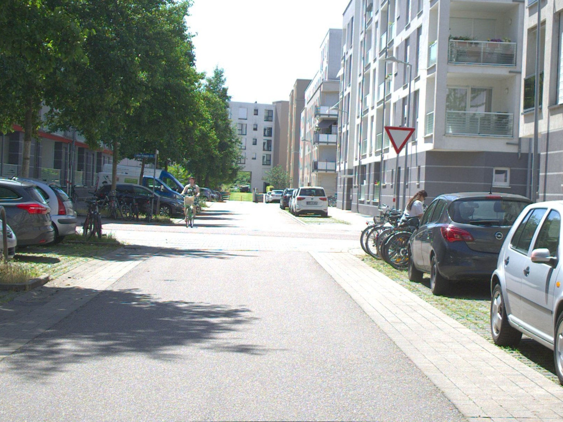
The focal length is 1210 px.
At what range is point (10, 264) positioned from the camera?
1745cm

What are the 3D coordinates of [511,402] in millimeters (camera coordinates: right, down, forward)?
(1635, 1356, 8599)

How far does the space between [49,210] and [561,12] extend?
14.2 metres

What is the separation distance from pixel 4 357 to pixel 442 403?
3.95 meters

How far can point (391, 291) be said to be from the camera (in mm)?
17530

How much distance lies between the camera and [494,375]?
32.2 ft

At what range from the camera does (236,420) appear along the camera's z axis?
7691 millimetres

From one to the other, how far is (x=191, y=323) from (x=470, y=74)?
1512 inches

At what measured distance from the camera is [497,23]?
5021cm

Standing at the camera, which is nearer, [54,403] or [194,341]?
[54,403]

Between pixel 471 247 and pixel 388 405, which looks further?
pixel 471 247

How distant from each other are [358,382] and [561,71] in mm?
21619

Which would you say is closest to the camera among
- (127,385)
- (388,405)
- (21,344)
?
(388,405)

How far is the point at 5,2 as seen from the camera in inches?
686

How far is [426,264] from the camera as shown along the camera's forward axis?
63.7ft

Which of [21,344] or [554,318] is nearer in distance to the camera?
[554,318]

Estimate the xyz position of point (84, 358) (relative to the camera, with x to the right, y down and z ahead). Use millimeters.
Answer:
(-1683, 1259, 10325)

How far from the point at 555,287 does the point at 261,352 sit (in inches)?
106

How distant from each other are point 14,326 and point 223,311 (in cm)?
280

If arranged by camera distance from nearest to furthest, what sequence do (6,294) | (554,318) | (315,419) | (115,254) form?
(315,419) → (554,318) → (6,294) → (115,254)

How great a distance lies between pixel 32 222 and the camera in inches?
874

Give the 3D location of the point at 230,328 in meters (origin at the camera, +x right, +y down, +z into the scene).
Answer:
(-0.53, 1.22, 12.58)

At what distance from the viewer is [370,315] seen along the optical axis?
556 inches
